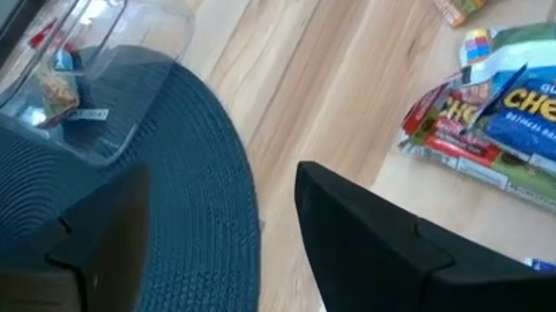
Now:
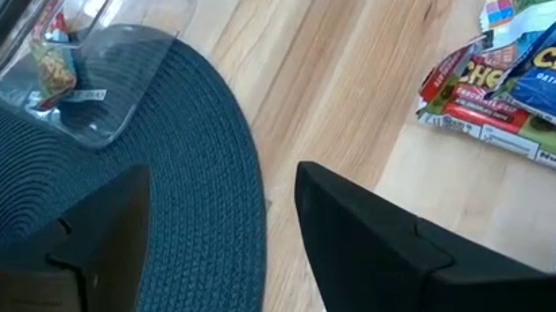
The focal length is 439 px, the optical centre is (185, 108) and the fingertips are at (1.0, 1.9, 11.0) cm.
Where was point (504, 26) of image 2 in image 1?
[480, 63]
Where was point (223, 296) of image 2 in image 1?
[219, 311]
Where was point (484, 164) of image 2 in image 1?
[461, 193]
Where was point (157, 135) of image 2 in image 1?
[157, 156]
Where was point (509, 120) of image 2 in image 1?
[482, 154]
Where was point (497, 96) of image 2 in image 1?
[471, 132]
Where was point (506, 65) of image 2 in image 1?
[482, 101]
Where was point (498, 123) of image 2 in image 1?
[473, 156]
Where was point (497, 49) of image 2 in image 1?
[474, 84]
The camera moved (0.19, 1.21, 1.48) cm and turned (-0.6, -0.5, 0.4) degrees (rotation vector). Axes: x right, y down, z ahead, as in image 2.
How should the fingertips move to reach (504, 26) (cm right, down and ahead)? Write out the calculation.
Same point in image 1: (480, 63)
Lens distortion: small
Corrected for the turn = (480, 63) rotated by (0.6, 0.5, -0.4) degrees = (486, 56)
Disparity in y = 56 - 26 = 30 px
Pixels from centre = 56 - 108 = -52 px
Depth = (focal length * move down - pixels from centre * move ahead) / disparity = (439 * 1.21 - (-52) * 1.48) / 30 = (531.19 - (-76.96)) / 30 = 608.15 / 30 = 20.3 cm
Right of the camera ~ 15.0 cm
Down from the camera ~ -3.9 cm
Offset = (right, down, depth) - fingertips = (15.0, -3.9, 20.3) - (1.0, 1.9, 11.0) = (14.0, -5.8, 9.3) cm
Between the fingers? no
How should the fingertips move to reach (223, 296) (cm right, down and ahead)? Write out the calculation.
Same point in image 1: (219, 311)
Lens distortion: small, but the parallax is too slight for a reliable depth
Depth by eye ~ 21.6 cm
Right of the camera = (x - centre x) * depth / focal length = (223 - 185) * 21.6 / 439 = 1.9 cm
Down from the camera = (y - centre y) * depth / focal length = (296 - 108) * 21.6 / 439 = 9.3 cm
Offset = (right, down, depth) - fingertips = (1.9, 9.3, 21.6) - (1.0, 1.9, 11.0) = (0.9, 7.4, 10.6) cm
Between the fingers? no
